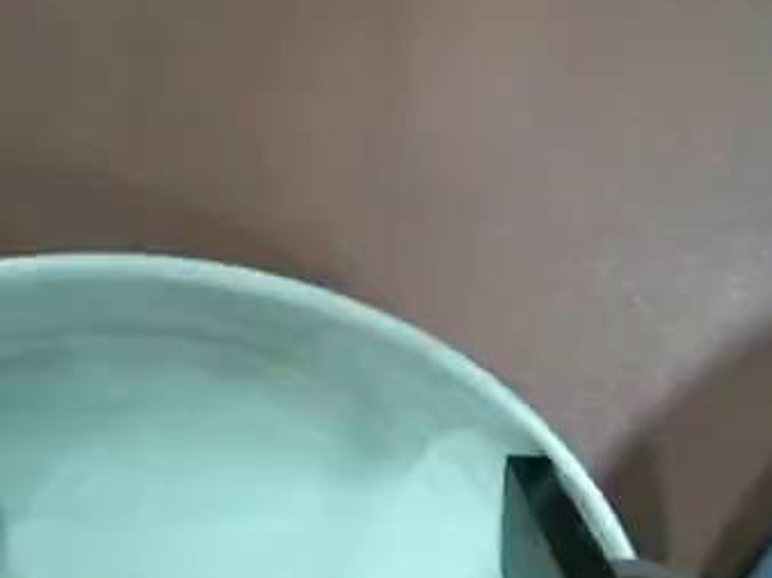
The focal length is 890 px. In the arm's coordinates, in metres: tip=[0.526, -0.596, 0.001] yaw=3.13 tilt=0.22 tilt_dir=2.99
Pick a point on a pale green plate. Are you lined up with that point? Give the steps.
Pale green plate: pixel (133, 442)
Where the gripper would land: (249, 466)
Offset right in the picture ~ -0.020 m
Offset up in the picture ~ 0.010 m
Picture right, in the arm's axes = (cos(yaw), sin(yaw)) = (cos(3.13), sin(3.13)) = (-1.000, 0.012)
Picture up, in the arm's axes = (-sin(yaw), cos(yaw)) = (-0.012, -1.000)
Move = offset right * picture right + offset up * picture up = -0.020 * (-1.000, 0.012) + 0.010 * (-0.012, -1.000) = (0.020, -0.010) m
Goal = tip + move = (0.526, -0.596) + (0.020, -0.010) = (0.546, -0.606) m
Distance to move = sqrt(0.020**2 + (-0.010)**2) = 0.022 m
Lined up (within 0.02 m)? 0.022 >= 0.02, so no
